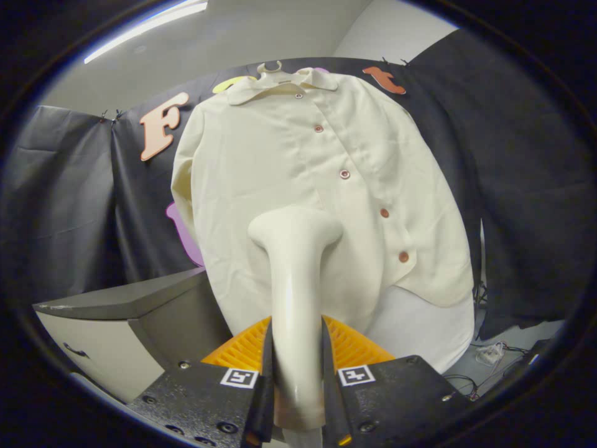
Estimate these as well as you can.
distance from camera to the spot at pixel (436, 174) (millimeters) = 288
viewer distance to the spot at pixel (421, 323) (millimeters) = 226
the spot at pixel (459, 231) camera depth (millimeters) = 259
the spot at pixel (310, 118) range from camera (millimeters) = 292
3D dist the spot at pixel (436, 174) to the spot at pixel (385, 303) (millimeters) = 261
